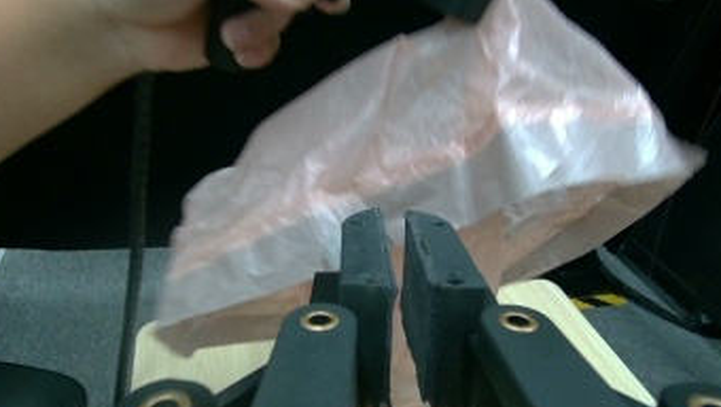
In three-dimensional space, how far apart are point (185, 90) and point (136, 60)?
As the crow flies, point (185, 90) to point (136, 60) is 84.5 centimeters.
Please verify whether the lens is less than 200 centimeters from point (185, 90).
Yes
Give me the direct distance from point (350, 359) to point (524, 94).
distance from point (350, 359) to point (524, 94) is roughly 13.4 centimeters
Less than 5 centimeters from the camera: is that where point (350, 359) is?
No
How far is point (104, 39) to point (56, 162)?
The real-world distance between point (104, 39) and point (56, 162) is approximately 101.6 centimeters.
